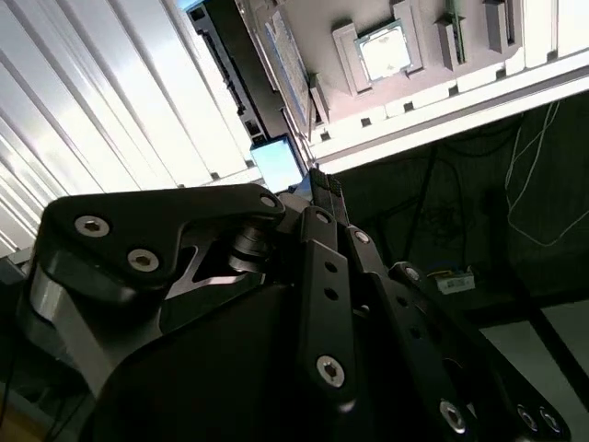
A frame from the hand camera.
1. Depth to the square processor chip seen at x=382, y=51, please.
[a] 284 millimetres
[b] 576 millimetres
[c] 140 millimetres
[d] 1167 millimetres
a
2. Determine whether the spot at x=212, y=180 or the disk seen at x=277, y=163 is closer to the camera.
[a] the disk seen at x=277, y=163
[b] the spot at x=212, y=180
a
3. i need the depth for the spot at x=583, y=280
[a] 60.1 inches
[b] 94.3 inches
a
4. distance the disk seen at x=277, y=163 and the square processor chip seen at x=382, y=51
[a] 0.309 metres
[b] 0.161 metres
b
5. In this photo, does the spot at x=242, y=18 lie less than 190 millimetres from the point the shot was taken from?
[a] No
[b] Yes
b
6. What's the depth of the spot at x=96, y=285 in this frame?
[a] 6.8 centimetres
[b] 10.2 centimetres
a
